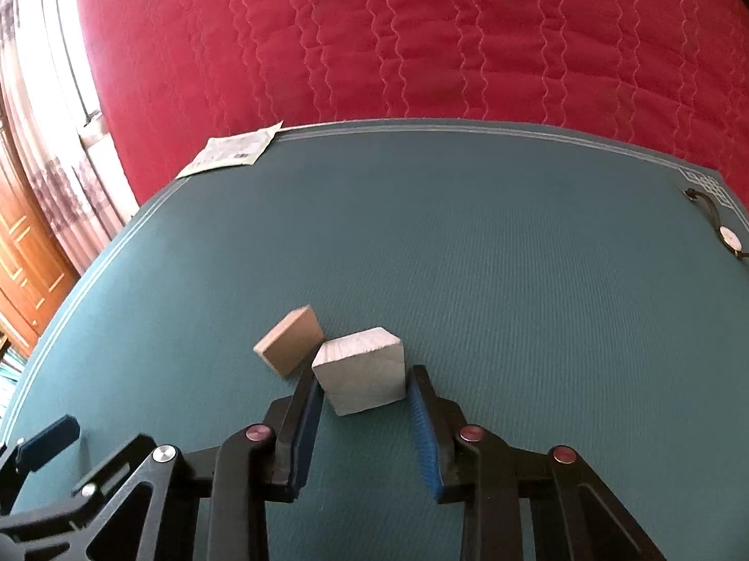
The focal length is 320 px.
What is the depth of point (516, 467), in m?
0.064
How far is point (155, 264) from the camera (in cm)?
24.0
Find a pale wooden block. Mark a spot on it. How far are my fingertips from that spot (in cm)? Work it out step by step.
Where the fingertips would meet: at (363, 377), depth ≈ 12.9 cm
Pale wooden block: at (297, 334), depth ≈ 13.9 cm
Forward = object depth − fingertip depth = 13.9 − 12.9 = 1.0 cm
Right of the fingertips ≈ -2.9 cm
Down from the fingertips ≈ -1.7 cm
Total distance = √(forward² + right² + down²) = √(1.0² + (-2.9)² + (-1.7)²) = 3.5 cm
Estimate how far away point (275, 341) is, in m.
0.131
